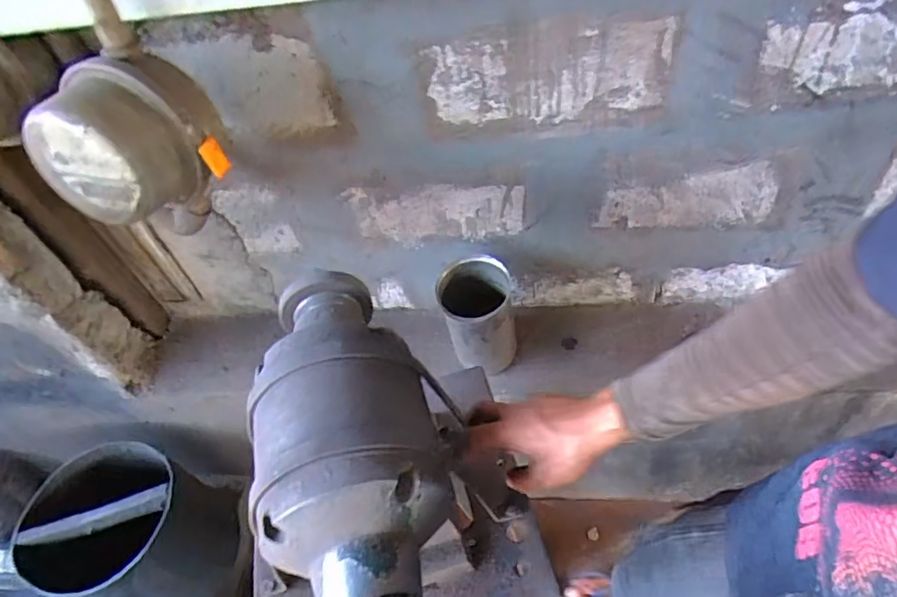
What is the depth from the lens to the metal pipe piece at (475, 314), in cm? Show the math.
Edges: (462, 259), (501, 372)
Real size across the line of sight ≈ 20.7 cm
Apparent size = √((501 − 462)² + (372 − 259)²) = 120 px
Focal length ≈ 550 px
Distance from the camera = focal length × real size ÷ apparent size = 550 × 20.7 ÷ 120 = 94.9 cm
